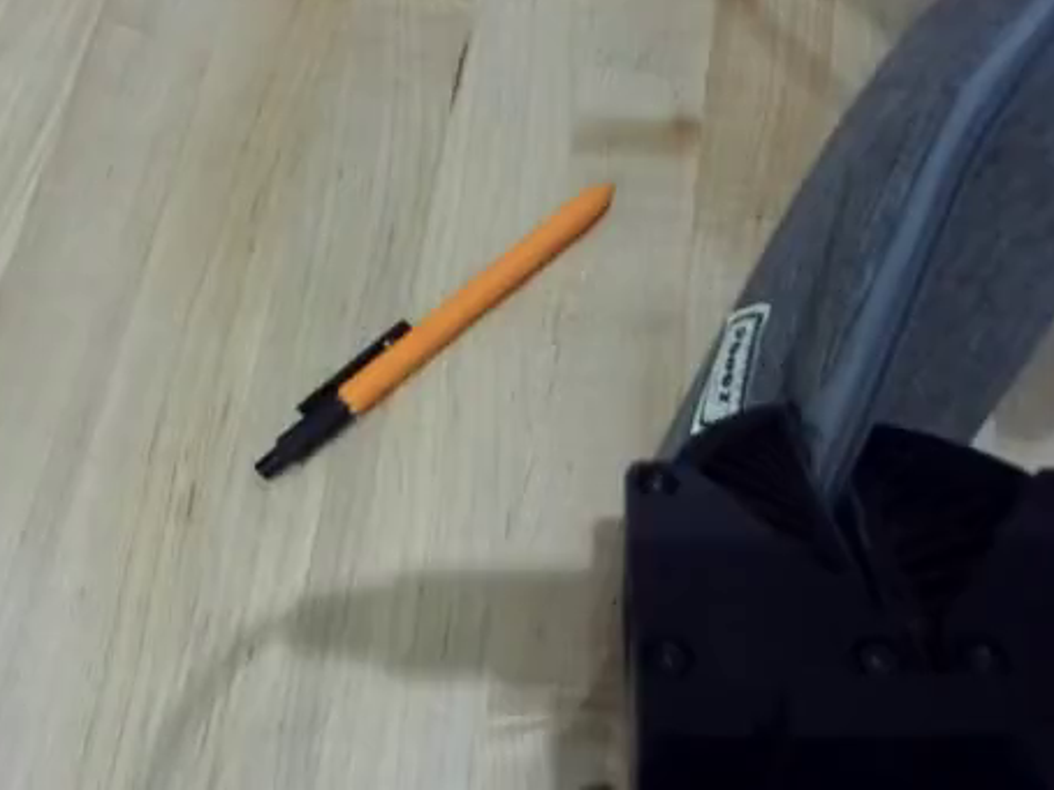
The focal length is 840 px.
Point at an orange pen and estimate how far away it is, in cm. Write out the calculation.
Pixel: (408, 346)
Opposite edges: (258, 468), (602, 186)
Span in the image = √((602 - 258)² + (468 - 186)²) = 445 px
Physical span ≈ 14.3 cm
Distance = focal length × physical span / span in the image = 840 × 14.3 / 445 = 27.0 cm
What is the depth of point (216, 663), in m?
0.247
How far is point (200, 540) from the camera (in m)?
0.258
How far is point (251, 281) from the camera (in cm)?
28.4
